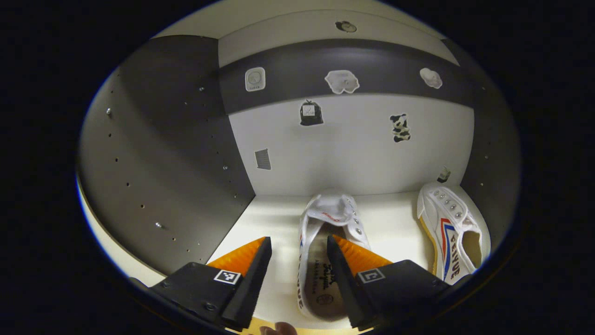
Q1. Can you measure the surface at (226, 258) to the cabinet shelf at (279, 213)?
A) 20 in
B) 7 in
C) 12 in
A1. B)

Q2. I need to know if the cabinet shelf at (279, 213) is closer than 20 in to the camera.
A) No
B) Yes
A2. B)

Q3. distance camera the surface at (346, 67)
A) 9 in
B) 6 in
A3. B)

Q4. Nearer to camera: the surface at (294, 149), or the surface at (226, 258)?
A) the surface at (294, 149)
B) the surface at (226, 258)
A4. B)

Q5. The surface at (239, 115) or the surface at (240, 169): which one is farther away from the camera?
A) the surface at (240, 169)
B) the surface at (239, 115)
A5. A)

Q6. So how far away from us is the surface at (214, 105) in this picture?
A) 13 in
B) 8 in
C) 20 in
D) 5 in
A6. B)

